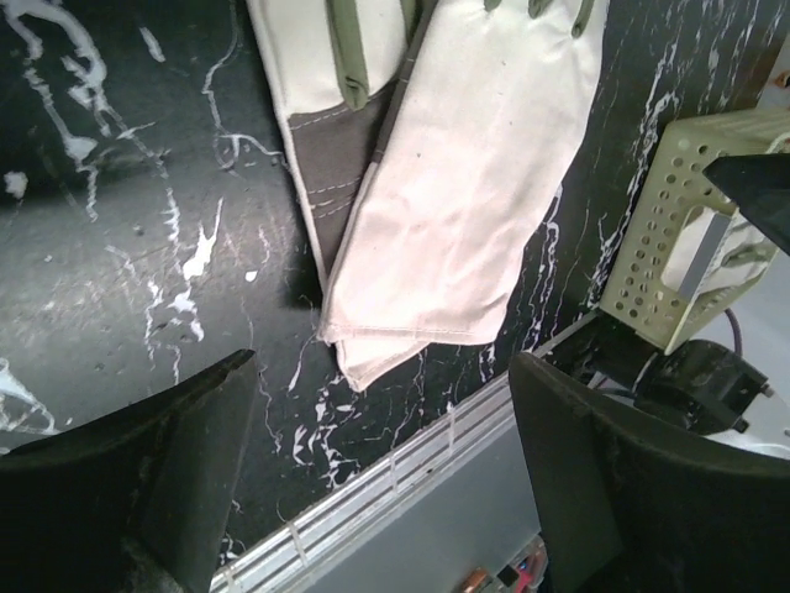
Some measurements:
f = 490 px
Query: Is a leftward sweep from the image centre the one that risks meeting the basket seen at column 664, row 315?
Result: No
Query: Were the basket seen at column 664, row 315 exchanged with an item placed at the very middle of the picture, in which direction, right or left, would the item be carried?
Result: Right
